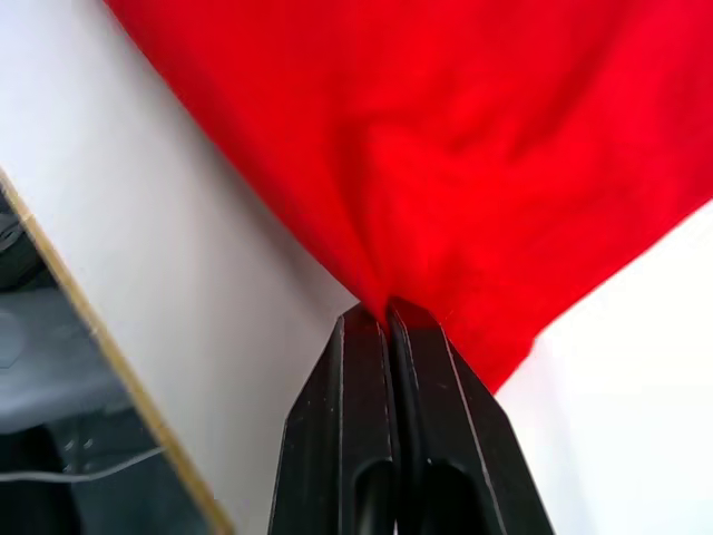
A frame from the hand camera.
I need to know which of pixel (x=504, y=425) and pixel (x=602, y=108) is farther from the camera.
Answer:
pixel (x=602, y=108)
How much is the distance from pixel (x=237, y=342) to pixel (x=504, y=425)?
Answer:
9.0 cm
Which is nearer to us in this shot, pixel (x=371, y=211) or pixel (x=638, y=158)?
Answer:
pixel (x=371, y=211)
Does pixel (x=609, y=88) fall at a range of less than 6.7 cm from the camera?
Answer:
no
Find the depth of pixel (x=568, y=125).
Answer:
14.2 cm
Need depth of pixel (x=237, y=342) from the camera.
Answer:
13.1 cm
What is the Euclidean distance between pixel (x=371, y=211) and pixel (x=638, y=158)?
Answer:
9.9 cm
